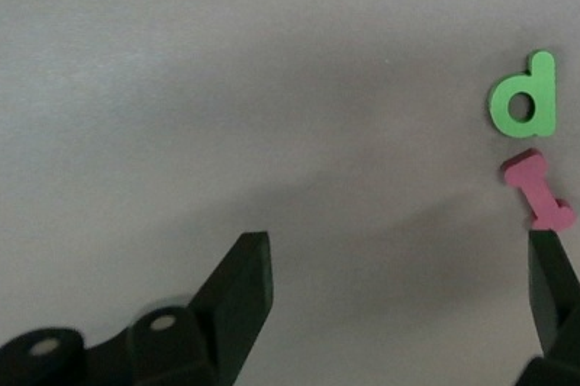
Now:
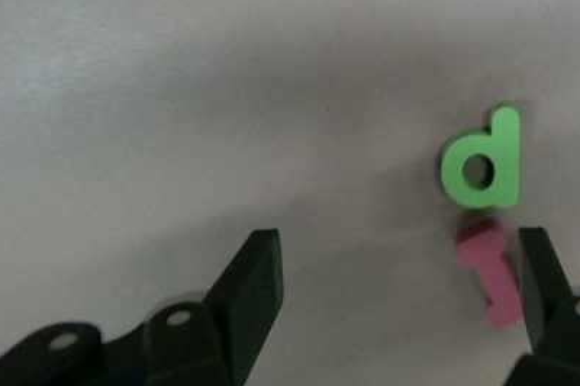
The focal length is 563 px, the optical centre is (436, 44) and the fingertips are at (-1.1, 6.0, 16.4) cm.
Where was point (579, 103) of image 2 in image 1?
out of view
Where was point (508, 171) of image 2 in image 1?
[546, 106]
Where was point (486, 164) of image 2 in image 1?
[528, 101]
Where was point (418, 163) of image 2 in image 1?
[469, 103]
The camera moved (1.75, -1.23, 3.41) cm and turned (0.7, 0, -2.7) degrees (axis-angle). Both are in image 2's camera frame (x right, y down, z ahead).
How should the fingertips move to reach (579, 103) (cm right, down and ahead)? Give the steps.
Same point in image 1: out of view, so can't triangulate
Depth: about 17.9 cm
Right of the camera = (x - centre x) * depth / focal length = (579 - 436) * 17.9 / 563 = 4.5 cm
Down from the camera = (y - centre y) * depth / focal length = (103 - 44) * 17.9 / 563 = 1.9 cm
Offset = (right, down, depth) - fingertips = (4.5, 1.9, 17.9) - (-1.1, 6.0, 16.4) = (5.6, -4.1, 1.5) cm
Between the fingers? no
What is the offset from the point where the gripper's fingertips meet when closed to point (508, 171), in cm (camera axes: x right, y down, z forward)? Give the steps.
Same point in image 1: (546, 106)
Lens distortion: small
With the camera's turn undone = (546, 106) rotated by (-0.7, 0, 2.7) degrees = (543, 118)
Disparity in y = 118 - 171 = -53 px
Pixels from centre = 118 - 44 = 74 px
Depth = (focal length * move down - pixels from centre * move ahead) / disparity = (563 * (-1.23) - 74 * 3.41) / (-53) = (-692.49 - 252.34) / (-53) = -944.83 / (-53) = 17.8 cm
Right of the camera = (x - centre x) * depth / focal length = (508 - 436) * 17.8 / 563 = 2.3 cm
Down from the camera = (y - centre y) * depth / focal length = (171 - 44) * 17.8 / 563 = 4.0 cm
Offset = (right, down, depth) - fingertips = (2.3, 4.0, 17.8) - (-1.1, 6.0, 16.4) = (3.4, -2.0, 1.4) cm
Between the fingers? no
